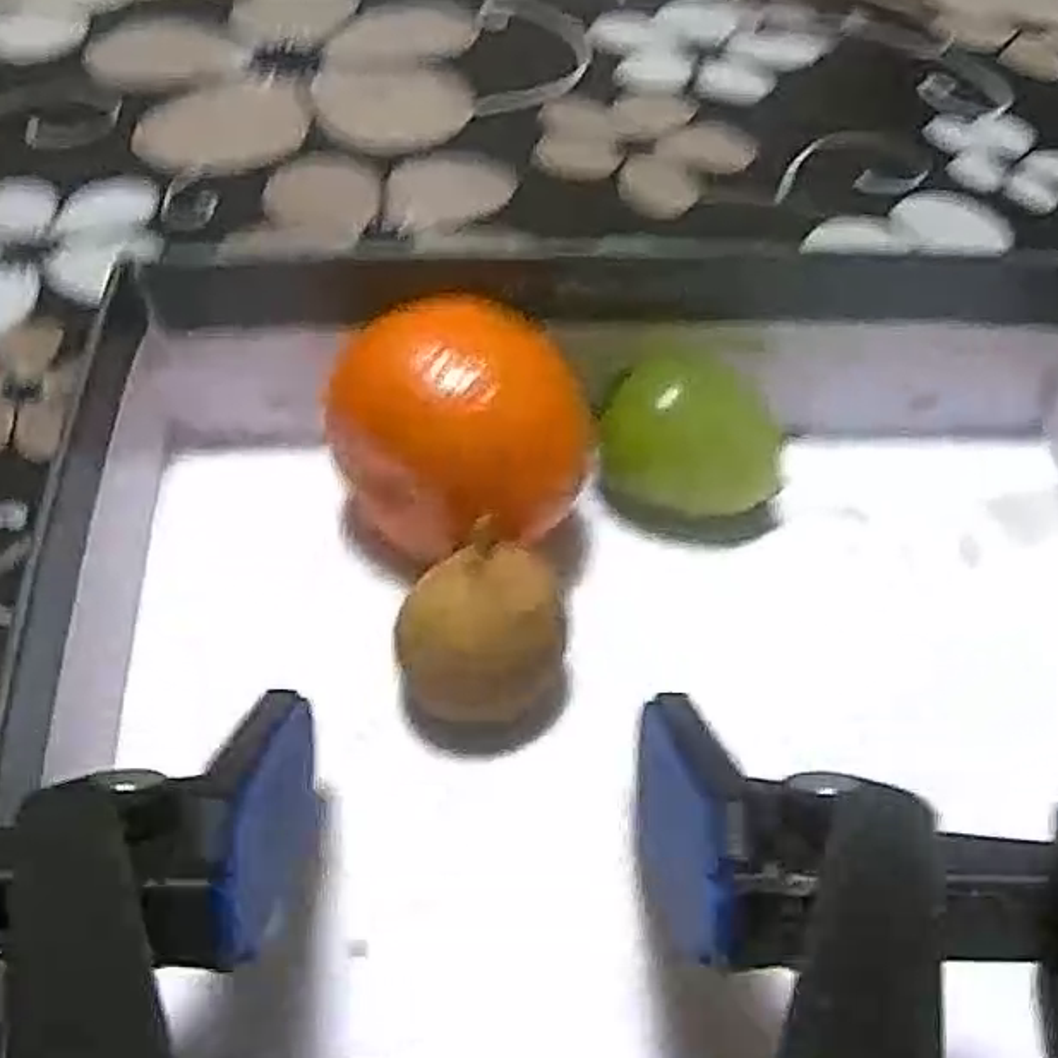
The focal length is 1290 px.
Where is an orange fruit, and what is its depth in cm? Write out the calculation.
Location: (456, 412)
Endpoints: (341, 473), (575, 383)
Span in pixels = √((575 - 341)² + (473 - 383)²) = 251 px
True span ≈ 3.8 cm
Distance from the camera = focal length × true span / span in pixels = 1290 × 3.8 / 251 = 19.5 cm
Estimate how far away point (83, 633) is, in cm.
17.3
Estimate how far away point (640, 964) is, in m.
0.16
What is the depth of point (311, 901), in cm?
16.8
